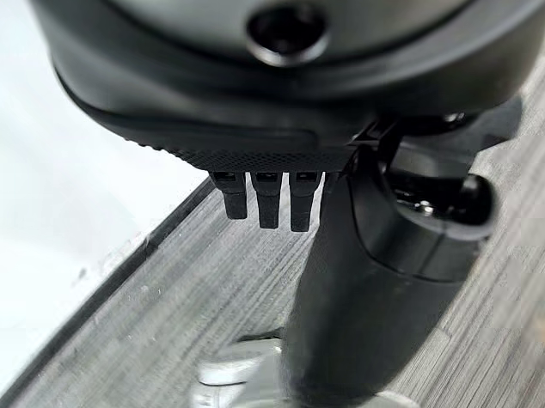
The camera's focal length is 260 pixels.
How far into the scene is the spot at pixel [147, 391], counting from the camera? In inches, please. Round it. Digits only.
19
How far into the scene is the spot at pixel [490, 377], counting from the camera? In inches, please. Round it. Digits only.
22
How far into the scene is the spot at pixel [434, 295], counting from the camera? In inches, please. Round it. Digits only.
2
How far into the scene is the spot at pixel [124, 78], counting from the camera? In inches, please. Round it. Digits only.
2
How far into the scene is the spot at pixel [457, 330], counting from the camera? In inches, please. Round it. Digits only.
22
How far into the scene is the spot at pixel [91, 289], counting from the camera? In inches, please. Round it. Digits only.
19
